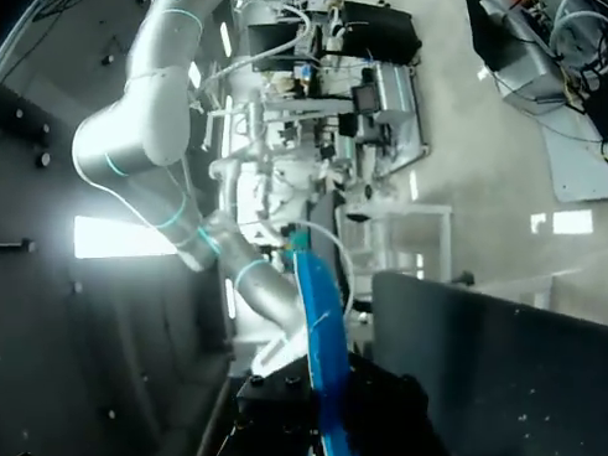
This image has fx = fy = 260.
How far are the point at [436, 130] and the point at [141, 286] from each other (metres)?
That's roughly 4.11 m.
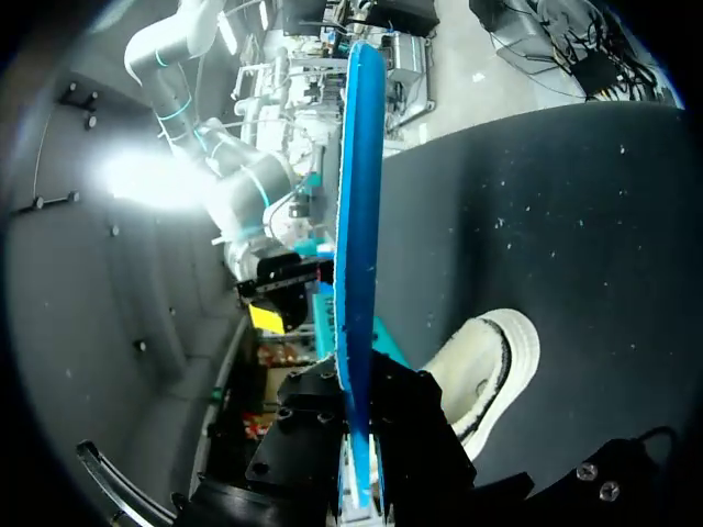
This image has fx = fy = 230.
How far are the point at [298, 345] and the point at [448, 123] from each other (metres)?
That's roughly 3.93 m.
